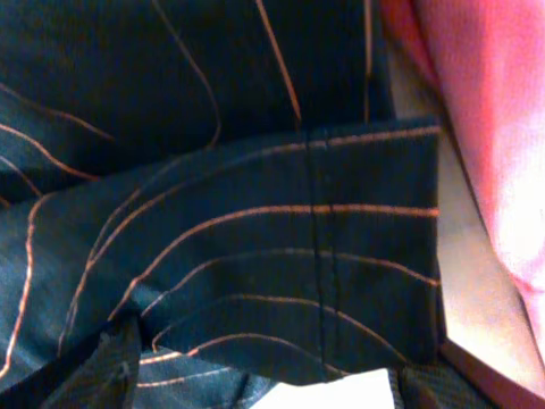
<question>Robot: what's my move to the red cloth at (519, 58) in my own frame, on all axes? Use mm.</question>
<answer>right by 44 mm / up by 68 mm / back by 5 mm</answer>
